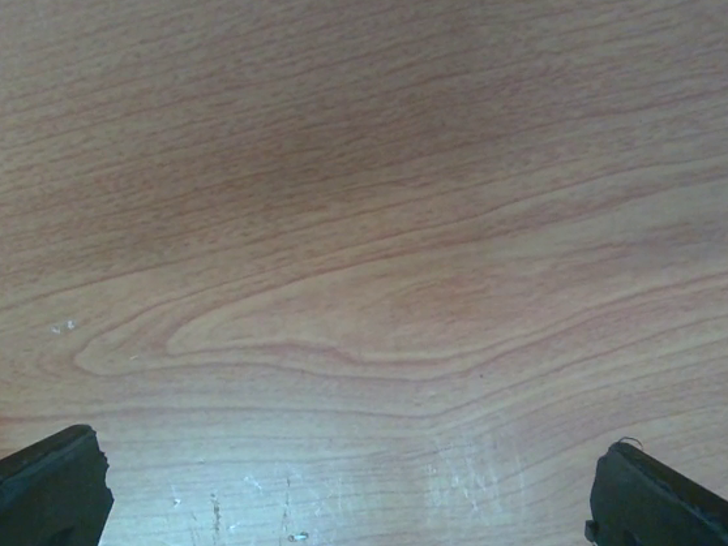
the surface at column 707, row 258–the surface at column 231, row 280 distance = 5.0 inches
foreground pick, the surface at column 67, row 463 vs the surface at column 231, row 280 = the surface at column 67, row 463
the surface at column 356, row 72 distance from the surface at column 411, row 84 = 0.5 inches
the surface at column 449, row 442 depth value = 5.6 inches
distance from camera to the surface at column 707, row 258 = 5.4 inches
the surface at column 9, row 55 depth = 4.9 inches
